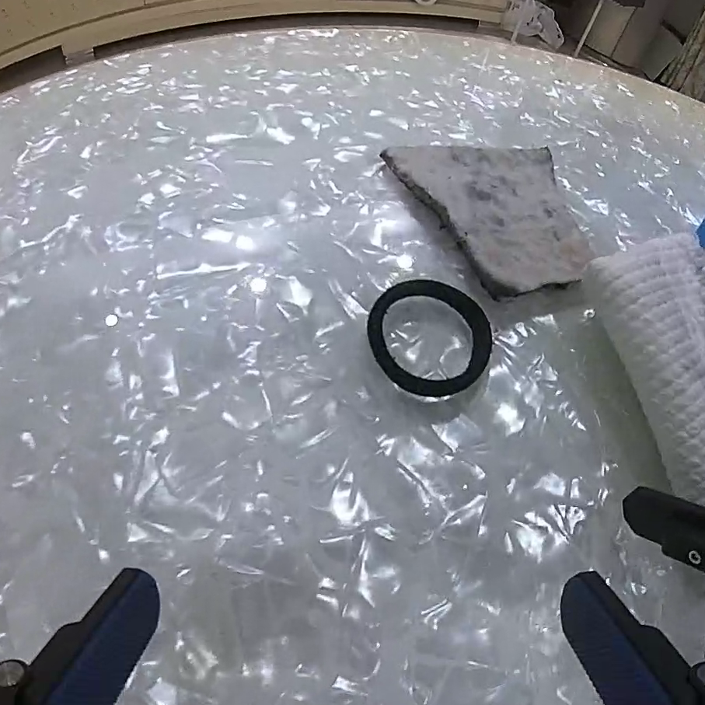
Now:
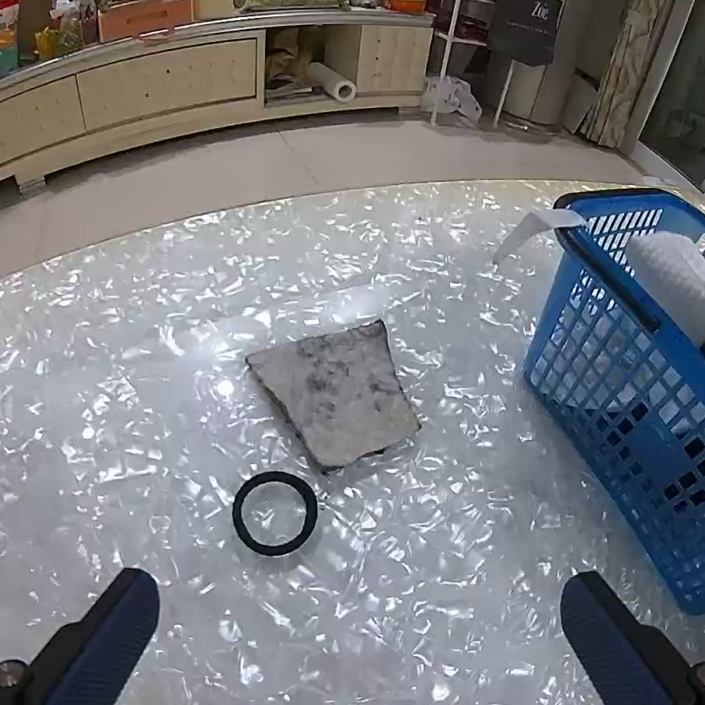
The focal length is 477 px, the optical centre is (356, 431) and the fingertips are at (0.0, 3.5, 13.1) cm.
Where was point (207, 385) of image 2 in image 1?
[326, 176]
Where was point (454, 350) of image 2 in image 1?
[618, 206]
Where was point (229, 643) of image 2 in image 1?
[347, 530]
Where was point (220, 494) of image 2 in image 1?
[343, 302]
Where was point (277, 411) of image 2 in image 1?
[428, 214]
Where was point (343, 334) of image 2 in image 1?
[504, 152]
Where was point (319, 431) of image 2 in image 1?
[487, 244]
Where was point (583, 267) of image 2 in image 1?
out of view
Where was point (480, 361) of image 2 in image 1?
[646, 224]
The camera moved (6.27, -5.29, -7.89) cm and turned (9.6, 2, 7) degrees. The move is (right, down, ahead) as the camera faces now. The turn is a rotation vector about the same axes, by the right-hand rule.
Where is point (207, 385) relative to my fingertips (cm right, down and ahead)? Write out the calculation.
Match in image 1: (326, 176)
Lens distortion: too large to triangulate
Estimated depth ~ 29.8 cm
Right of the camera ~ -9.7 cm
Down from the camera ~ -2.9 cm
From the fingertips = (right, down, depth) - fingertips = (-9.7, -2.9, 29.8) - (0.0, 3.5, 13.1) = (-9.7, -6.4, 16.7) cm
Between the fingers? no
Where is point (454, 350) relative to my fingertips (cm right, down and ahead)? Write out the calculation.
Match in image 1: (618, 206)
Lens distortion: too large to triangulate
Estimated depth ~ 33.4 cm
Right of the camera ~ 7.0 cm
Down from the camera ~ -5.8 cm
From the fingertips = (right, down, depth) - fingertips = (7.0, -5.8, 33.4) - (0.0, 3.5, 13.1) = (7.0, -9.3, 20.3) cm
Between the fingers? no
